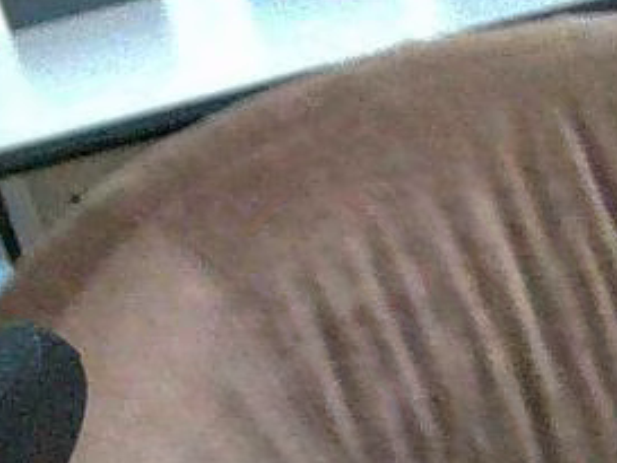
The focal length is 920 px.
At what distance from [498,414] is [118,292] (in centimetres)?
27.6

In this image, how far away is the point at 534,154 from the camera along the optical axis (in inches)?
26.16

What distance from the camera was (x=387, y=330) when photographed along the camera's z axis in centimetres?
62.6

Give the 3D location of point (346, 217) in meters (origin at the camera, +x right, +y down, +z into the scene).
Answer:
(0.027, -0.008, 0.637)

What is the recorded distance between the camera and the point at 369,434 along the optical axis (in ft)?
2.022

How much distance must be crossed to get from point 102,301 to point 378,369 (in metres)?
0.189

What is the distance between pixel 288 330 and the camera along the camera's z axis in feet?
1.988

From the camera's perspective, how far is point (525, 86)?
0.680 metres

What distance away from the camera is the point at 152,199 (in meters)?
0.627

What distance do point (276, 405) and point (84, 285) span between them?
0.470 ft

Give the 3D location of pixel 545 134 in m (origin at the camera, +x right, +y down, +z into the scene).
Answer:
(0.170, -0.068, 0.668)

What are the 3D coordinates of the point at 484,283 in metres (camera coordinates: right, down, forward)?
(0.123, 0.037, 0.645)

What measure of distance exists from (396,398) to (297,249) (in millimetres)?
122

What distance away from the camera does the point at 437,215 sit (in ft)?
2.125

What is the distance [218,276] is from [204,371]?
6.6 cm

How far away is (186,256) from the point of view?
0.601m

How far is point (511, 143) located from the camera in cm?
66.6

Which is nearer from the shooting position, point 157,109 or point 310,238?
point 310,238

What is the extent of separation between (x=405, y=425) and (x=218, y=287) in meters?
0.160
